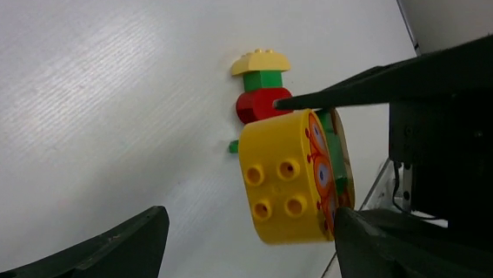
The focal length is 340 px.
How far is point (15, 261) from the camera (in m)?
0.257
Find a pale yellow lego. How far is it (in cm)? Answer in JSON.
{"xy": [261, 60], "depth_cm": 36.3}
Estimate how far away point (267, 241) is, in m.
0.158
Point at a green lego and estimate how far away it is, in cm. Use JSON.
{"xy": [264, 79], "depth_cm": 36.8}
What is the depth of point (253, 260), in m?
0.409
